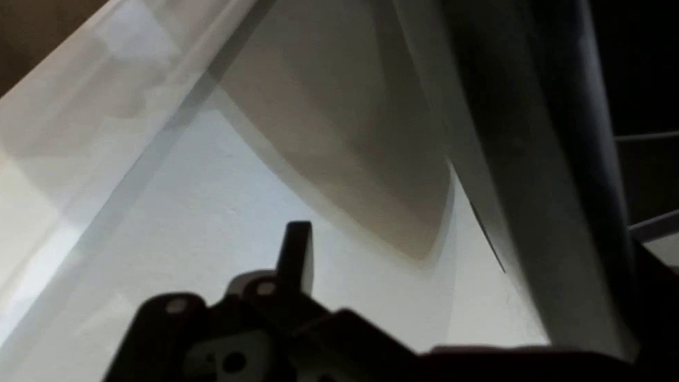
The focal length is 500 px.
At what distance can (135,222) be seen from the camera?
26.3cm

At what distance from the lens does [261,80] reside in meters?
0.349

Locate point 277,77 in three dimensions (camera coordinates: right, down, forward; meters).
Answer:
(-0.044, -0.081, 0.362)

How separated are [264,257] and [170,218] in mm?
66

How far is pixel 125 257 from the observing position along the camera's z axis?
0.837ft

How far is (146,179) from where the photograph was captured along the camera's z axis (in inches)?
10.70

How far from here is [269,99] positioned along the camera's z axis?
1.152 ft

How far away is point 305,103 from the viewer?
1.242 feet

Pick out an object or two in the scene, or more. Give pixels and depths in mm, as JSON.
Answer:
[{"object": "wall", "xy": [223, 218], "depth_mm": 302}]

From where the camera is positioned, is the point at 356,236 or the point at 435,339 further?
the point at 435,339

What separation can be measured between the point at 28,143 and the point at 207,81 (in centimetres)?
11.5

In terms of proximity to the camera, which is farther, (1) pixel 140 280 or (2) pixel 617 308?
(1) pixel 140 280

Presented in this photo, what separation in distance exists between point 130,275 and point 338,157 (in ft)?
0.612

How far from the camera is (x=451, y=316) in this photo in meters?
0.469

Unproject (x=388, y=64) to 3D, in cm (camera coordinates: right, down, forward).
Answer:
(4.7, -11.9, 47.5)

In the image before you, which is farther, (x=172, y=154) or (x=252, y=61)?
(x=252, y=61)

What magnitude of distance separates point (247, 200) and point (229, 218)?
0.019 metres

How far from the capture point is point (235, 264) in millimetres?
302
